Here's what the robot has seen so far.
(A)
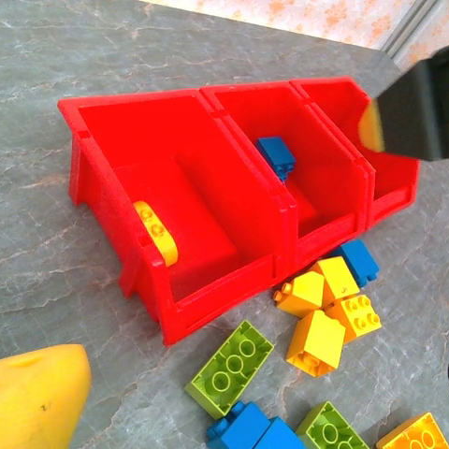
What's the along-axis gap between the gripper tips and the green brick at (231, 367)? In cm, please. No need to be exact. 13 cm
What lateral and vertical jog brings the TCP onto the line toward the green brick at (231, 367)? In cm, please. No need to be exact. 3 cm to the left and 14 cm down
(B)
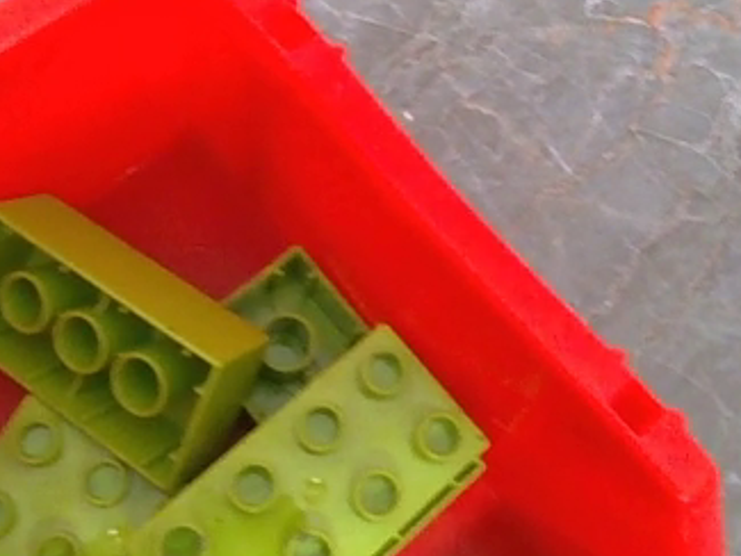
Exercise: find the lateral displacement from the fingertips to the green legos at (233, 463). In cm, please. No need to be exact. 3 cm to the left
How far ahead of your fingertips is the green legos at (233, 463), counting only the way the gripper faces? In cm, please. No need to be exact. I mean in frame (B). 6 cm
